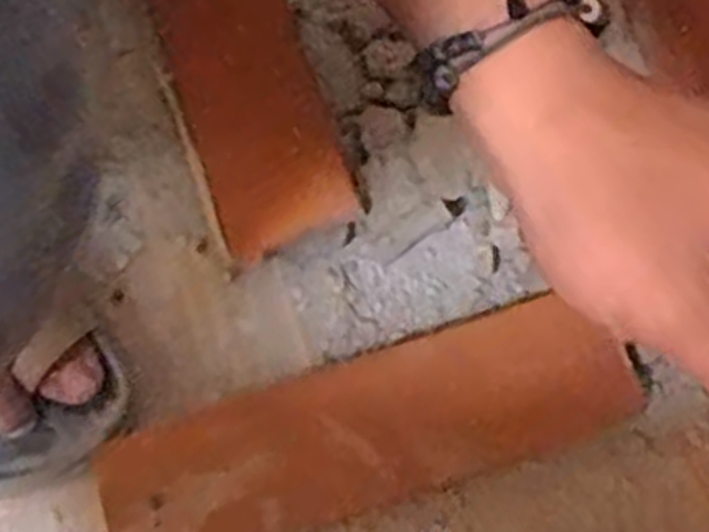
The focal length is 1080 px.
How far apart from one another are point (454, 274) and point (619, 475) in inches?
4.54

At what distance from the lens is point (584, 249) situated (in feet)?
0.883

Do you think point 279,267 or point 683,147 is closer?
point 683,147

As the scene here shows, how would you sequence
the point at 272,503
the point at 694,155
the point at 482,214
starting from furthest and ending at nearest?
the point at 482,214 → the point at 272,503 → the point at 694,155

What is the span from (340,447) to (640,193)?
0.227 m

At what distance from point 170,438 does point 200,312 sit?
0.070 meters

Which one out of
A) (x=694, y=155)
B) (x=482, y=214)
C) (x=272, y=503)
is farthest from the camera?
(x=482, y=214)

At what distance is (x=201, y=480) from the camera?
456mm

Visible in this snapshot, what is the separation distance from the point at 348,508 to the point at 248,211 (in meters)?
0.143

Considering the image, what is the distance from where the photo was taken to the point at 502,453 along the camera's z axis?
455 millimetres

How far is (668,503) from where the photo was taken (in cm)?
47.4

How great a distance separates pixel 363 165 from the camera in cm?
49.7

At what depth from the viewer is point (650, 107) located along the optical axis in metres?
0.271

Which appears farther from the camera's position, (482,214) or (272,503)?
(482,214)

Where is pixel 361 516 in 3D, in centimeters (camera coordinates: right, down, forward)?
(0.3, 10.2, 45.0)

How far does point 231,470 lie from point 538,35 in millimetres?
253

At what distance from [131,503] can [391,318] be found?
13.9 centimetres

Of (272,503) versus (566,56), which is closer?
(566,56)

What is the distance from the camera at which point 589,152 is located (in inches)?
10.61

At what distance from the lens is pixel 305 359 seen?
49.8 centimetres

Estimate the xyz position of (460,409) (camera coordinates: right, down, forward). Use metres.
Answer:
(0.045, 0.061, 0.462)

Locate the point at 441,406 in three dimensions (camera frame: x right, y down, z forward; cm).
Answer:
(3.7, 5.9, 46.3)

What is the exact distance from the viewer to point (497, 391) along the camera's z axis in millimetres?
463
